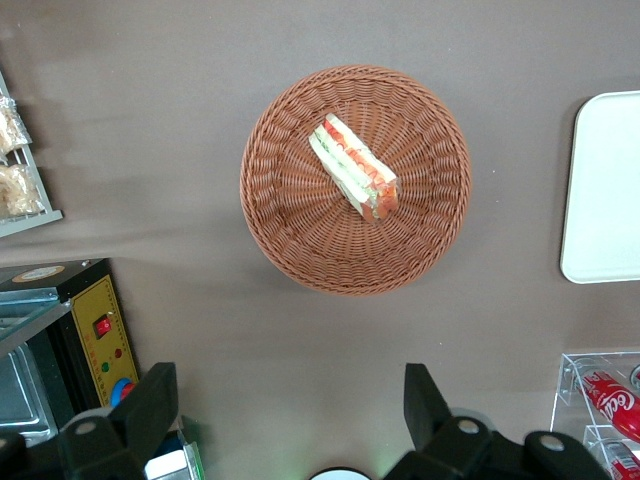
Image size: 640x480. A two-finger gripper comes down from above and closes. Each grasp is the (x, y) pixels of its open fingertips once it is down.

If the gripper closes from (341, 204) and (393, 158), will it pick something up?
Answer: Yes

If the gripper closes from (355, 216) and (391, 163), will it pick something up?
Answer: Yes

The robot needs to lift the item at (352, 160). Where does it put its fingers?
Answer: [[336, 200], [394, 154]]

